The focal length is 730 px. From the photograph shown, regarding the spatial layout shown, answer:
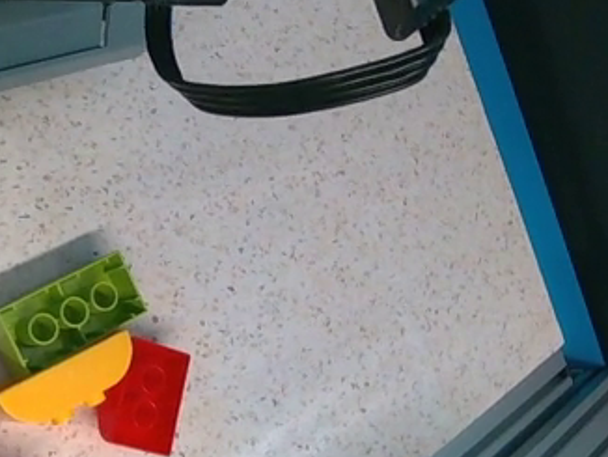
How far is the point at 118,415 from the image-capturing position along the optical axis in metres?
0.308

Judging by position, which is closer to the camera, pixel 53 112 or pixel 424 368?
pixel 53 112

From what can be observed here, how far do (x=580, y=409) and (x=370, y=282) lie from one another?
25.0 centimetres

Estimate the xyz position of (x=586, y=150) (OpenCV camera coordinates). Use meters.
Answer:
(0.226, -0.063, 0.612)

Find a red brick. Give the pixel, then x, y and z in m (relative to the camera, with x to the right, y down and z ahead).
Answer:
(144, 396), at (-0.071, 0.075, 0.317)

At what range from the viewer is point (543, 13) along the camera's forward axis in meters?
0.605

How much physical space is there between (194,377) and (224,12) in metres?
0.212

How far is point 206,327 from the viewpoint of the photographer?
1.225 feet

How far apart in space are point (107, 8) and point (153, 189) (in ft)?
0.324

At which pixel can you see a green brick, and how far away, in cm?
[68,314], 30.8 cm

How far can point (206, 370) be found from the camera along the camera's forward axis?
1.208ft

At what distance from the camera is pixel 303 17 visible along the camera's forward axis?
0.470 metres

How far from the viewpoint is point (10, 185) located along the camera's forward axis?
1.042ft

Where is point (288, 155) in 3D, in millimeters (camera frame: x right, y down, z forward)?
(-10, -43, 437)

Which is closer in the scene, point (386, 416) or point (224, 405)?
point (224, 405)

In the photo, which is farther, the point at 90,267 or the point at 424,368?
the point at 424,368

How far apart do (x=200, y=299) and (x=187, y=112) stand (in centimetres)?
10.2

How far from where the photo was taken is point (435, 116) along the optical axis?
0.542 m

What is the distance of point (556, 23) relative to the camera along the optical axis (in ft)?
1.967
